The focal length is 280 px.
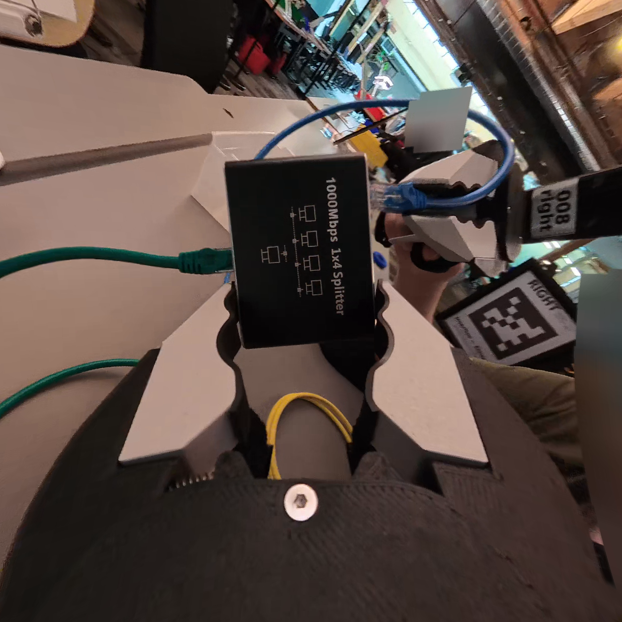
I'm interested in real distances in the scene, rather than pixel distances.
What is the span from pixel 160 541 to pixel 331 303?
0.10 metres

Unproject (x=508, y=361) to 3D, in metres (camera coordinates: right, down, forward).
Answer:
(0.550, 0.139, 0.787)

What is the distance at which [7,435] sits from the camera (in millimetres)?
179

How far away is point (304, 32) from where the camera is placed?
3702mm

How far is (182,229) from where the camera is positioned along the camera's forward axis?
37.7cm

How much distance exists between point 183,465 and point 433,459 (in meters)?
0.06

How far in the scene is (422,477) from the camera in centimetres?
6.4

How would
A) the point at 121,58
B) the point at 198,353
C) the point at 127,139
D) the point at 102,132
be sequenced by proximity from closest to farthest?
the point at 198,353, the point at 102,132, the point at 127,139, the point at 121,58

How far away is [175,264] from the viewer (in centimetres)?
13.9

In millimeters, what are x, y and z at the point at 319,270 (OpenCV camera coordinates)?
(4, -18, 125)

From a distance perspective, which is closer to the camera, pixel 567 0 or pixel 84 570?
pixel 84 570

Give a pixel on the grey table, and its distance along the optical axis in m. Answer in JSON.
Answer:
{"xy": [84, 204], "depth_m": 0.298}

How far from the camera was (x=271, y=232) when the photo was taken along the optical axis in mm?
122

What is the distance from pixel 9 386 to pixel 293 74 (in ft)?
20.52

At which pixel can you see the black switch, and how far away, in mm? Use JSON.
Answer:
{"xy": [301, 248], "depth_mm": 123}

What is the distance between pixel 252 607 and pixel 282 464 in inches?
11.22

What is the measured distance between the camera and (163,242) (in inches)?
13.55

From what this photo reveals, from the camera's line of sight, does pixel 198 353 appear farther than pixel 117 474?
Yes

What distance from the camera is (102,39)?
5.864ft

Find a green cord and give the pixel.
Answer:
(84, 254)
